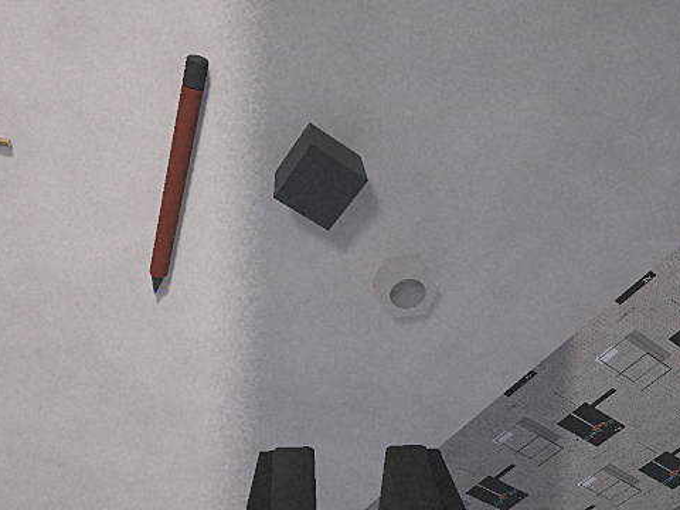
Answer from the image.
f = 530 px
the block near (319, 177) depth (from camera): 0.248 metres
closest between the pen near (177, 165) and the spot at pixel (356, 305): the pen near (177, 165)
true distance the block near (319, 177) to the pen near (177, 165): 0.074 metres
the spot at pixel (218, 364) depth estimate: 0.346 metres
greater camera distance (the spot at pixel (102, 395), the spot at pixel (563, 64)): the spot at pixel (102, 395)
